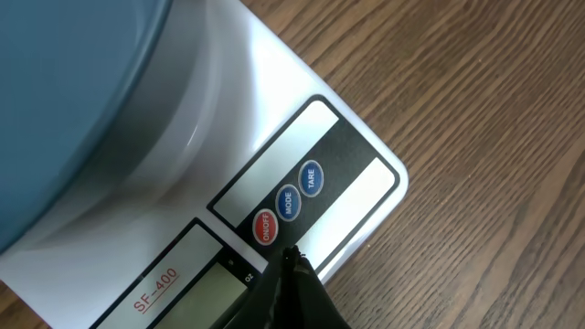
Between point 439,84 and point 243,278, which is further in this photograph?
point 439,84

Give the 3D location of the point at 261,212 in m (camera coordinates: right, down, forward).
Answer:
(-0.014, 0.020, 0.128)

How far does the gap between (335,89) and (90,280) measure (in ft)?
0.456

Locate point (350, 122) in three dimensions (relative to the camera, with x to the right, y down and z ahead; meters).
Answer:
(0.025, -0.018, 0.130)

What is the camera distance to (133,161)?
0.120m

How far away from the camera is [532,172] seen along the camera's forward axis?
151mm

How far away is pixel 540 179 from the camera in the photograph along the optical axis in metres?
0.151

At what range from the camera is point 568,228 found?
151 mm

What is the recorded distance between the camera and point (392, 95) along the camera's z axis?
150 millimetres

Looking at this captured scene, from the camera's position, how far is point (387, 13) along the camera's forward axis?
0.151 metres

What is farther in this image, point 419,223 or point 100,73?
point 419,223

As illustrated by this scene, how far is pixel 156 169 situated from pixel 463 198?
0.147m

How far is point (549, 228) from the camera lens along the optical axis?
151 mm

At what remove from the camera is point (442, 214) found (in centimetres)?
14.9

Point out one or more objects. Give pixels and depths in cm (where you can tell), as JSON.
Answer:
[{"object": "display", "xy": [197, 292], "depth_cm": 12.7}, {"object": "bowl", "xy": [63, 100]}]

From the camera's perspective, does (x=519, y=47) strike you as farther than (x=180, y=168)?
Yes

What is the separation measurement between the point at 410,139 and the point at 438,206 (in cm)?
3.6

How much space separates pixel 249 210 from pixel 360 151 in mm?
55
